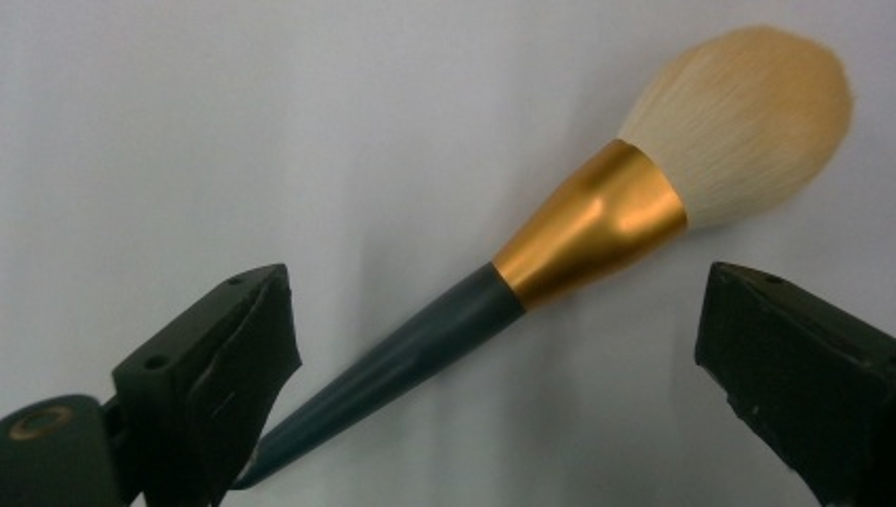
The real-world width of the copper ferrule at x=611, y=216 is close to 0.025 m.
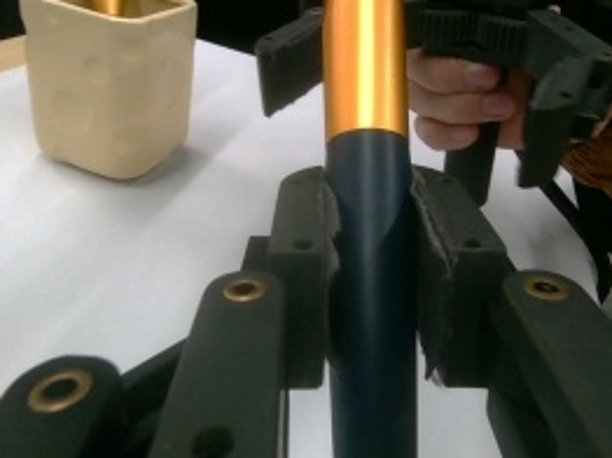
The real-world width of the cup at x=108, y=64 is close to 0.095 m.
